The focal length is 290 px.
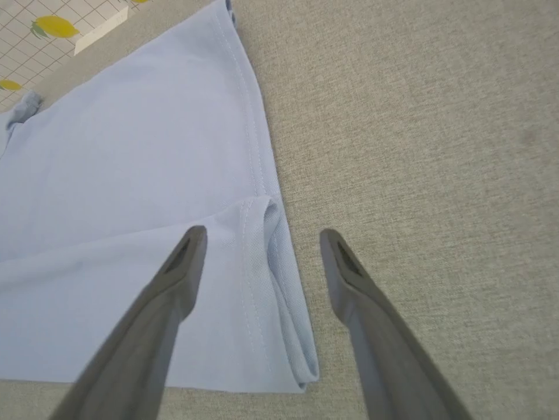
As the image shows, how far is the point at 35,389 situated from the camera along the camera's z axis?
0.218m

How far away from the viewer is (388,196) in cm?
15.7

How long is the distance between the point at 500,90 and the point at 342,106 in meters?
0.079

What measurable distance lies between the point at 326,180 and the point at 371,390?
11.7cm

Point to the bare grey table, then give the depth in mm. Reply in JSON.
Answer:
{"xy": [462, 175], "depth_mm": 151}

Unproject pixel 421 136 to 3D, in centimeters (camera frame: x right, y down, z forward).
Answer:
(7.5, -3.9, 16.0)

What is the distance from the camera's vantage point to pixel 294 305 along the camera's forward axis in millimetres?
157

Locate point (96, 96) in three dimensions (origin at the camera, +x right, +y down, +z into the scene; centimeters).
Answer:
(-18.0, -11.2, 26.3)

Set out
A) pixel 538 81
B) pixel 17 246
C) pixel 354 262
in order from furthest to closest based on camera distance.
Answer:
pixel 17 246 → pixel 538 81 → pixel 354 262

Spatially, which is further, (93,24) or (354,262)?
(93,24)

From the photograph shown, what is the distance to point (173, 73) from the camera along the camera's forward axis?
229 millimetres

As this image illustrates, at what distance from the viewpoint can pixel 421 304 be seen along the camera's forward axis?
0.143 m

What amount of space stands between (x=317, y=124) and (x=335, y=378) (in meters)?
0.141

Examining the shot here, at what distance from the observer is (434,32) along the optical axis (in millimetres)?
171

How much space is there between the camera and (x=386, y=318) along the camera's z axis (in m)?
0.074

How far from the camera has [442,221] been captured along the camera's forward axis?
0.149 metres

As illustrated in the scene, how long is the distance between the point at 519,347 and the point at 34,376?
33.5 centimetres

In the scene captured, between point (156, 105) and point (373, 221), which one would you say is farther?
point (156, 105)
